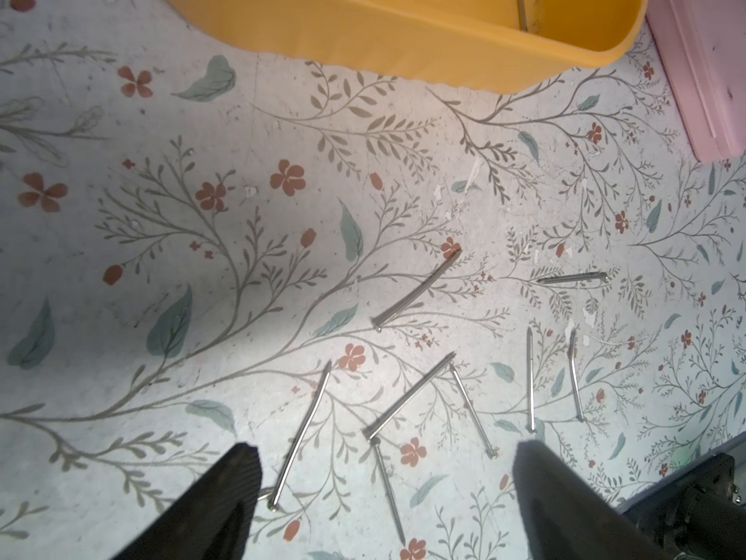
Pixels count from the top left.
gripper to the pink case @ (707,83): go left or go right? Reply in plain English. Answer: Horizontally, the pink case @ (707,83) is offset from the gripper to the right.
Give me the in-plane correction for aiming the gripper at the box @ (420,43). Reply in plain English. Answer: The horizontal and vertical correction to target the box @ (420,43) is 1.6 centimetres right and 11.2 centimetres up.
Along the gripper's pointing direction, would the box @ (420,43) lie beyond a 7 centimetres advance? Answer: Yes.
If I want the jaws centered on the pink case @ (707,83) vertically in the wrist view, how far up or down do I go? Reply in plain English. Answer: The end-effector-frame vertical offset from the gripper line to the pink case @ (707,83) comes out to 10.7 centimetres up.
